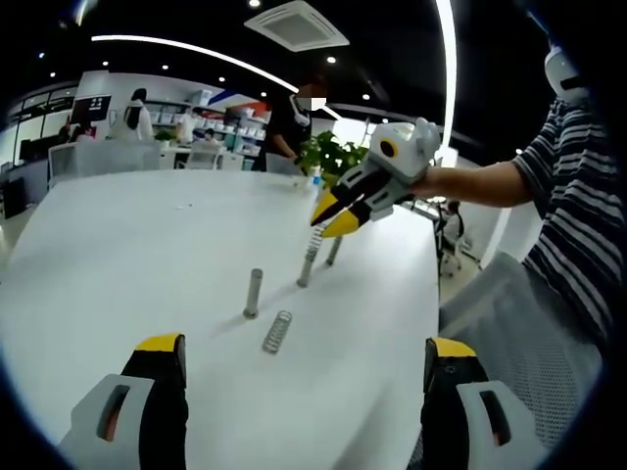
1. Am I right that the spot at pixel 200,108 is closer to the camera than the spot at pixel 194,371, or not?
No.
2. i need the depth for the spot at pixel 268,188
[cm] Roughly is fine.
Roughly 90 cm.
3. What's the depth to the spot at pixel 267,94? [cm] Roughly is fine.
Roughly 432 cm.
4. Which one is closer up, the spot at pixel 173,159 or the spot at pixel 255,391?
The spot at pixel 255,391.
5. What's the z-distance of the spot at pixel 465,135 from the camera? [cm] Roughly is fine.
Roughly 307 cm.
